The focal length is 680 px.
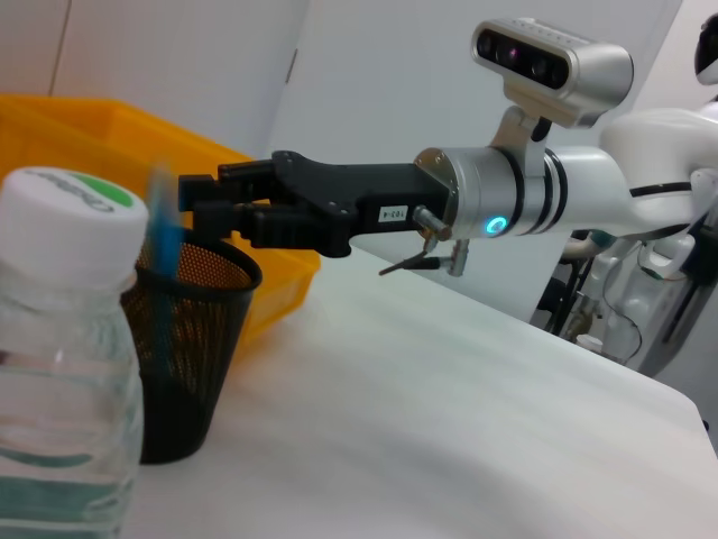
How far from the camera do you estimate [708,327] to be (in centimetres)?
187.2

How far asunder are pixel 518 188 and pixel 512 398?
0.265m

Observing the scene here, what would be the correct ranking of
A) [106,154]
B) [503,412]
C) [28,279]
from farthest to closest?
1. [503,412]
2. [106,154]
3. [28,279]

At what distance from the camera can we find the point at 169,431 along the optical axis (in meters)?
0.353

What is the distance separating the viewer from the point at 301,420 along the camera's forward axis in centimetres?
44.4

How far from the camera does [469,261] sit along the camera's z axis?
2.823 feet

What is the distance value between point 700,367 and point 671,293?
0.215 m

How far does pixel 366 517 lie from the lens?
1.233 ft

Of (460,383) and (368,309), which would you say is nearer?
(460,383)

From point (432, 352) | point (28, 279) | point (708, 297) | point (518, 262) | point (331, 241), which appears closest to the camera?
point (28, 279)

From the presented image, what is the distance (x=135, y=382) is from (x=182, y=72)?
1.779 ft

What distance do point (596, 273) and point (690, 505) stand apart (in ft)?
5.930

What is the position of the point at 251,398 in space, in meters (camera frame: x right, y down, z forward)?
(-0.065, 0.082, 0.448)

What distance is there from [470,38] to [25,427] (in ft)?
2.447

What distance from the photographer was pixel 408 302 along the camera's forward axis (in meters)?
0.744

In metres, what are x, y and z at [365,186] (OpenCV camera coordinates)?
(0.008, -0.046, 0.366)

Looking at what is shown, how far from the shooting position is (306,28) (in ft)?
2.808

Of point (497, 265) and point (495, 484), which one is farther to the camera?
point (497, 265)

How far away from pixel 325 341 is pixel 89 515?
0.400 metres

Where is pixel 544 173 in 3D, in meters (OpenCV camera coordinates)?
(0.113, -0.058, 0.399)

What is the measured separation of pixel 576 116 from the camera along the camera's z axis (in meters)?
0.352

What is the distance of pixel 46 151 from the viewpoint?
1.478ft

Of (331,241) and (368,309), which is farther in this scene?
(368,309)
